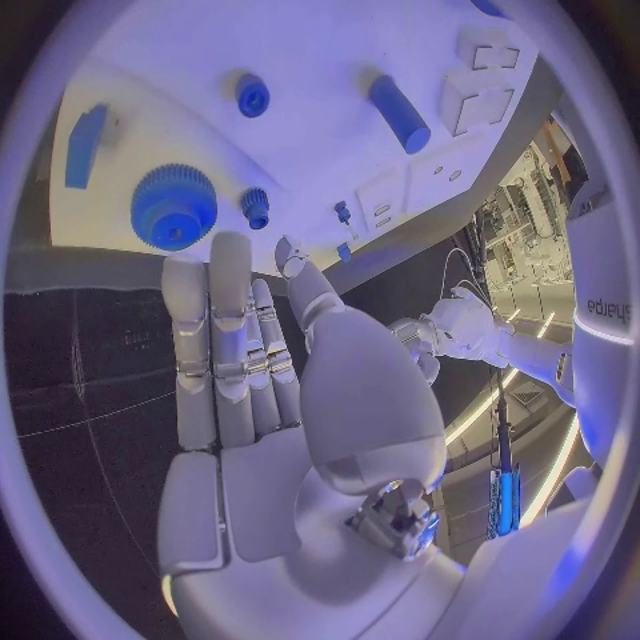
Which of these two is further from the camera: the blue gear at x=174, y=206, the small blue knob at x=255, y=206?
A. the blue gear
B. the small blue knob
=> B.
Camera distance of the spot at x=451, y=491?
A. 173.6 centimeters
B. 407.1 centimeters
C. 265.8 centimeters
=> A.
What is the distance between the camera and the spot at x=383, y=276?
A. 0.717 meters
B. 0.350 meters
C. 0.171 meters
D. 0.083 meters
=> A.
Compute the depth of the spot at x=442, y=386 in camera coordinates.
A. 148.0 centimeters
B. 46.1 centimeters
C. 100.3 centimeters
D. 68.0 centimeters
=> C.
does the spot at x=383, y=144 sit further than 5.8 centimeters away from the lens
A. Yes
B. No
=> A.
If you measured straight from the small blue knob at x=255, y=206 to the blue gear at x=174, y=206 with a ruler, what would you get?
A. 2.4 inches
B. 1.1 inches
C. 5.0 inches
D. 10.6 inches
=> A.
